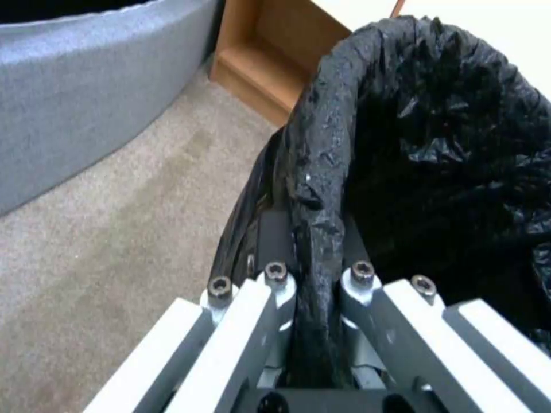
The z-distance from the camera to the liner at (x=321, y=172) is 4.3 inches.
In camera coordinates, the point at (x=316, y=365) has a depth of 3.6 inches.
The point at (x=68, y=336) lies at roughly 13.7 inches from the camera.
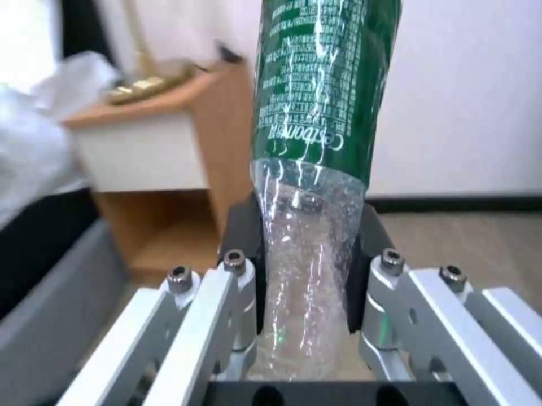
The z-distance from the camera to the point at (x=31, y=100) is 27.5 inches.
In camera coordinates, the bottle at (x=322, y=84) has a depth of 3.8 inches.
The point at (x=462, y=209) lies at roughly 31.9 inches from the camera.
